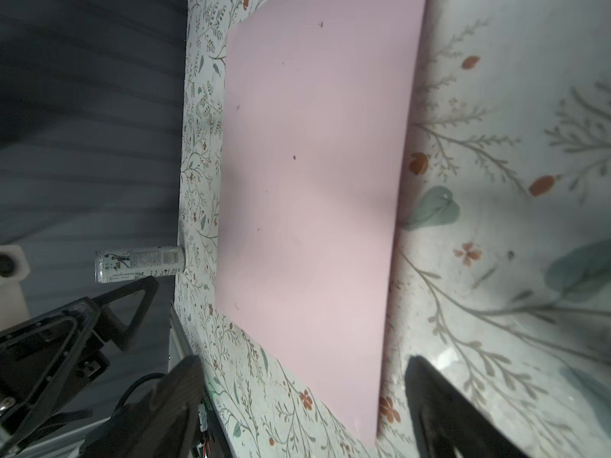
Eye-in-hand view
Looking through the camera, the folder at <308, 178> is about 18.5 centimetres away.
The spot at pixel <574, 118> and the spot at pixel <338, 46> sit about 12.7 centimetres from each other.
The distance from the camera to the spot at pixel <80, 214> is 51.4 centimetres.
